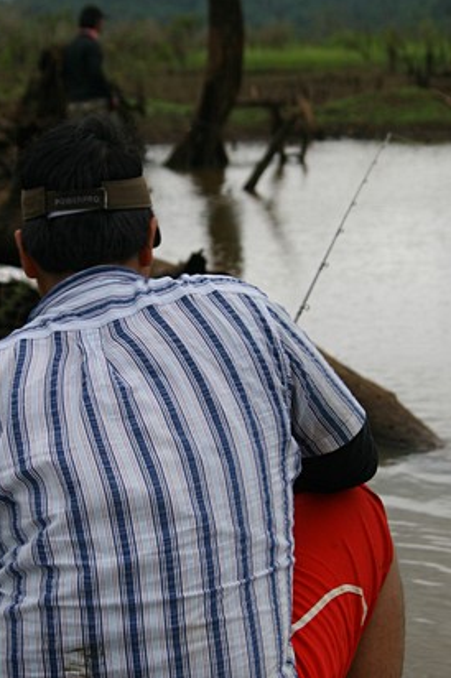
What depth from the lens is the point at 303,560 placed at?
2011mm

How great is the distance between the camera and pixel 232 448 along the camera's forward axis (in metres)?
1.72

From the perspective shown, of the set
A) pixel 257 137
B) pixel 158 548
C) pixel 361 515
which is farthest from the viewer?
pixel 257 137

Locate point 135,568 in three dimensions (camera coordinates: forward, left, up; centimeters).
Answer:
(164, 10, -26)

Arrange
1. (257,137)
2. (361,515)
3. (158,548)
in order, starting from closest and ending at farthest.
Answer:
(158,548)
(361,515)
(257,137)

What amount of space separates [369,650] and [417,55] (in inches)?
1324

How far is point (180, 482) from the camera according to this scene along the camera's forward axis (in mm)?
1667

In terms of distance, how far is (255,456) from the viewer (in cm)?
176

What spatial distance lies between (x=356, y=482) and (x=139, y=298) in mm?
449

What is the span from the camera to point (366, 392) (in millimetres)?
5982

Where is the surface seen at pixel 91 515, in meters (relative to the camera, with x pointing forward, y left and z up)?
(1.64, 0.15, -0.20)

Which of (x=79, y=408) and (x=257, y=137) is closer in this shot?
(x=79, y=408)

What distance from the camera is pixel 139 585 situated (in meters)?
1.65

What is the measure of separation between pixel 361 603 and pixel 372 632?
87 mm

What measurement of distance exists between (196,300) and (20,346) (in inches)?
9.0

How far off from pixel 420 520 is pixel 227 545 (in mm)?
3586

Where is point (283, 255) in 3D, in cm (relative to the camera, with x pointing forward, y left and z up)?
(1162, -46, 66)

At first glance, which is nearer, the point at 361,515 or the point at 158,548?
the point at 158,548

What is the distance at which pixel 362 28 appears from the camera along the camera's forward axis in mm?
46520

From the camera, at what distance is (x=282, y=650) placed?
177 centimetres

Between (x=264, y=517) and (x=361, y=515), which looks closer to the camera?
(x=264, y=517)

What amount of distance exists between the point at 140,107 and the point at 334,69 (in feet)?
57.4

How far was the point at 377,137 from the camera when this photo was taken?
24250 mm
